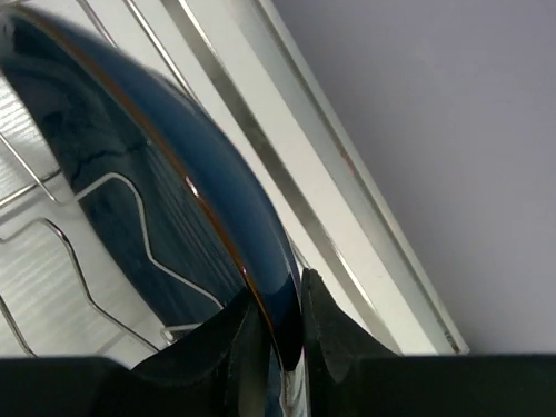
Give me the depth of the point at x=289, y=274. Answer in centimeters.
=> ~10.7cm.
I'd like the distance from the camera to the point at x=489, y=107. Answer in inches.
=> ~11.6in.
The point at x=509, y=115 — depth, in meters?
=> ~0.287m.
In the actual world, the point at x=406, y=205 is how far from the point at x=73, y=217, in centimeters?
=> ~26.8cm.
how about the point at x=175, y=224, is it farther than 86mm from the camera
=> Yes.
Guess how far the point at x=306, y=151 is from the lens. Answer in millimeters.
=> ~341mm.
